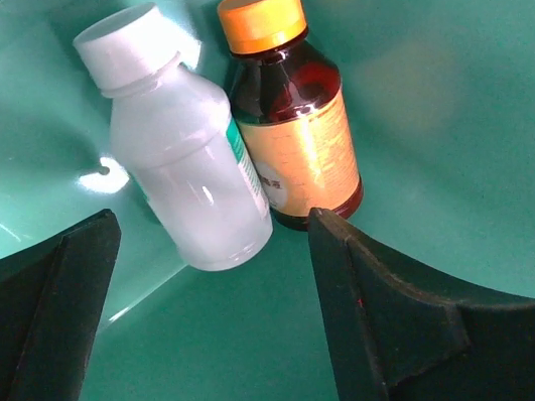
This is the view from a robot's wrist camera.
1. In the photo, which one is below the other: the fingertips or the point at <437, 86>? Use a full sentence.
The fingertips appear below the point at <437, 86> in the photo.
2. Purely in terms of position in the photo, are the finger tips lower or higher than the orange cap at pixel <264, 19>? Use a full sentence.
The finger tips are lower in the photo.
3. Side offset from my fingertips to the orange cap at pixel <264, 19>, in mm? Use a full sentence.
To line the gripper up with the orange cap at pixel <264, 19>, it needs to move 18 mm to the right.
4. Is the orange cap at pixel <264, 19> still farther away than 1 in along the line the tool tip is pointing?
Yes.
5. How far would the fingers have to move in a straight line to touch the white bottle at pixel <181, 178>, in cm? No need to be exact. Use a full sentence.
The white bottle at pixel <181, 178> lies roughly 2 cm from the fingertips.
